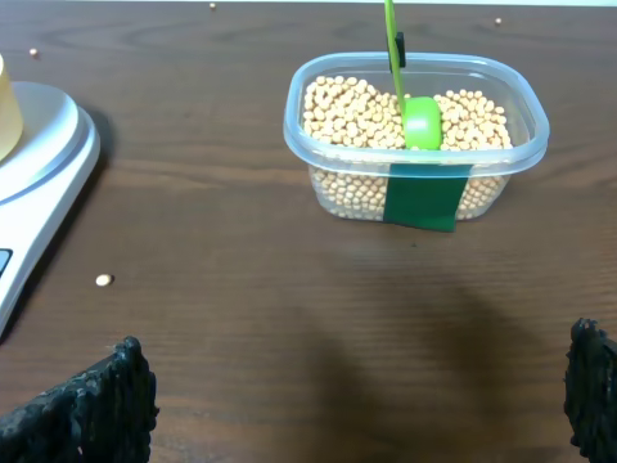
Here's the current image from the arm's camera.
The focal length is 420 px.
[request] how much left or right till im lined up with the green scoop @ (420, 122)
Use m. Leave out the unit. Count right as positive.
[reply] 0.046
[request] How far is it, along the gripper's heading, from the fingertips to the green scoop @ (420, 122), in m? Leave out the unit.
[reply] 0.213
[request] wrist cam: the green scoop @ (420, 122) above or below the jaws' center line, how far
Use m. Leave out the unit. Positive means up.
[reply] 0.020
